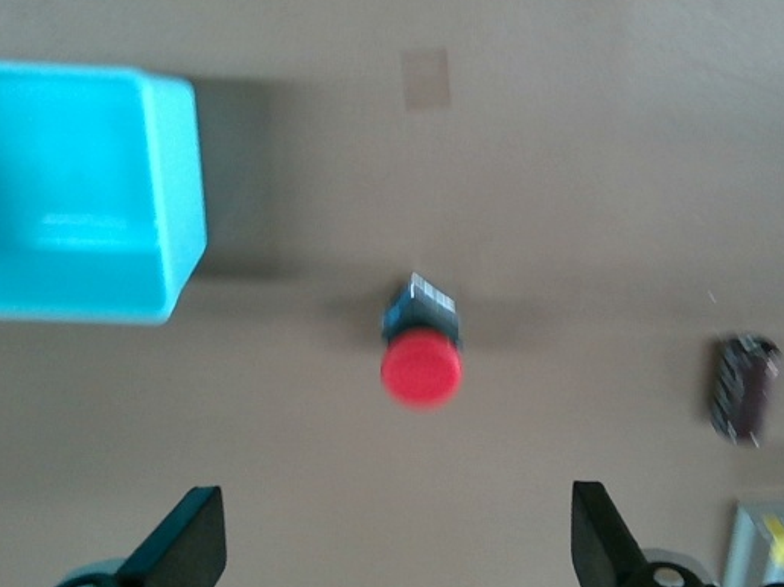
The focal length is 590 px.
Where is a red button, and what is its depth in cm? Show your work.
Pixel: (422, 361)
Edge pixels: (385, 353), (459, 383)
Apparent size = √((459 − 385)² + (383 − 353)²) = 80 px
Physical size ≈ 3.8 cm
Depth = focal length × physical size ÷ apparent size = 590 × 3.8 ÷ 80 = 28.0 cm
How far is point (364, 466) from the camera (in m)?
0.387
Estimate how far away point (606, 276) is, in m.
0.346
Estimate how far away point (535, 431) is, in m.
0.383
